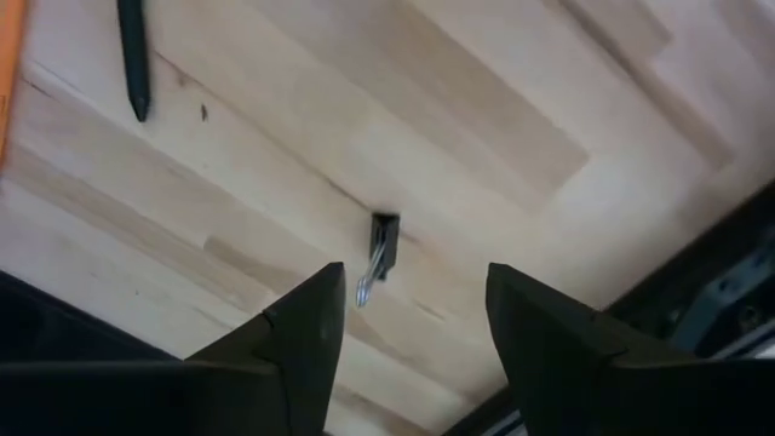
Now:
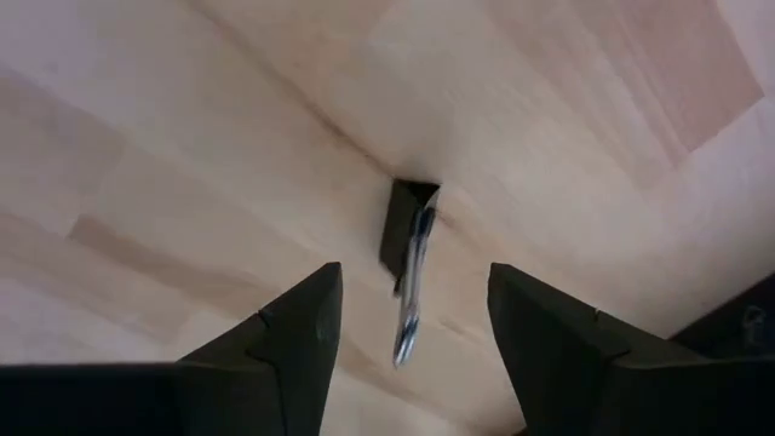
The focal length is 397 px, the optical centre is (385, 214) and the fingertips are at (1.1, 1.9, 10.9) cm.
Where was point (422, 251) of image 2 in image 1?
[389, 254]
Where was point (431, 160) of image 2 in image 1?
[393, 203]
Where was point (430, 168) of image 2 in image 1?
[393, 208]
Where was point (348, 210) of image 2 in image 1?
[348, 232]
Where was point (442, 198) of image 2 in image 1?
[403, 224]
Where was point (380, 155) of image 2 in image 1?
[363, 201]
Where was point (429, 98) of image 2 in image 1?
[386, 170]
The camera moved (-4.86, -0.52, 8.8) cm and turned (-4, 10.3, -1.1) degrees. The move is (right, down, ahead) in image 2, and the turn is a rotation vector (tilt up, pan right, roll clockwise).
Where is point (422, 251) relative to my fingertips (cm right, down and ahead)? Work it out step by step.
In image 1: (389, 254)
Lens distortion: small
Corrected for the turn = (389, 254) rotated by (4, -10.3, 1.1) degrees = (317, 226)
Shift in x = 317 - 422 = -105 px
Pixels from centre = 317 - 385 = -68 px
Depth = (focal length * move right - pixels from centre * move ahead) / shift = (397 * (-4.86) - (-68) * 8.8) / (-105) = (-1929.42 - (-598.4)) / (-105) = -1331.02 / (-105) = 12.7 cm
Right of the camera = (x - centre x) * depth / focal length = (422 - 385) * 12.7 / 397 = 1.2 cm
Down from the camera = (y - centre y) * depth / focal length = (251 - 214) * 12.7 / 397 = 1.2 cm
Offset = (right, down, depth) - fingertips = (1.2, 1.2, 12.7) - (1.1, 1.9, 10.9) = (0.1, -0.7, 1.8) cm
Would the fingertips close on that exact spot? no
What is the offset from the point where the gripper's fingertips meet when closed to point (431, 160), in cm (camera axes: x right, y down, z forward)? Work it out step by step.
In image 1: (393, 203)
Lens distortion: small
Corrected for the turn = (393, 203) rotated by (4, -10.3, 1.1) degrees = (321, 174)
Shift in x = 321 - 431 = -110 px
Pixels from centre = 321 - 385 = -64 px
Depth = (focal length * move right - pixels from centre * move ahead) / shift = (397 * (-4.86) - (-64) * 8.8) / (-110) = (-1929.42 - (-563.2)) / (-110) = -1366.22 / (-110) = 12.4 cm
Right of the camera = (x - centre x) * depth / focal length = (431 - 385) * 12.4 / 397 = 1.4 cm
Down from the camera = (y - centre y) * depth / focal length = (160 - 214) * 12.4 / 397 = -1.7 cm
Offset = (right, down, depth) - fingertips = (1.4, -1.7, 12.4) - (1.1, 1.9, 10.9) = (0.3, -3.6, 1.5) cm
Would the fingertips close on that exact spot? no
